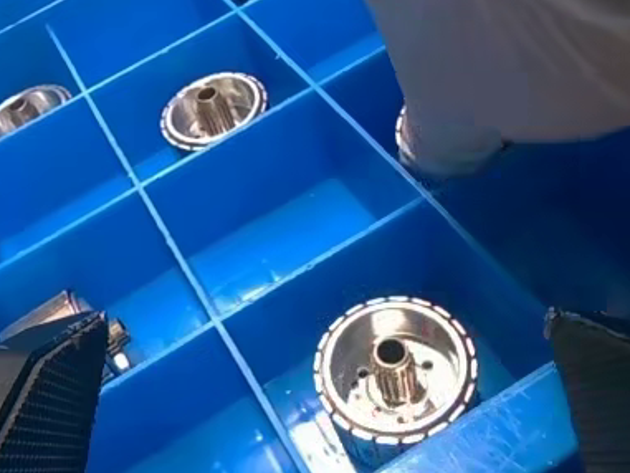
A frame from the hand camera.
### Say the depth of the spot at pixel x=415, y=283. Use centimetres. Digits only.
17

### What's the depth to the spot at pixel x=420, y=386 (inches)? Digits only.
6

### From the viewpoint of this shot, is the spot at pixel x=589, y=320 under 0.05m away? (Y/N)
N

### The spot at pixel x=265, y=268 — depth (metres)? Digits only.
0.20

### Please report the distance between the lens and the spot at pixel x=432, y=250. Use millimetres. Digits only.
166

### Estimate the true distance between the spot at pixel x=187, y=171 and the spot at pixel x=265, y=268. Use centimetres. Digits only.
4

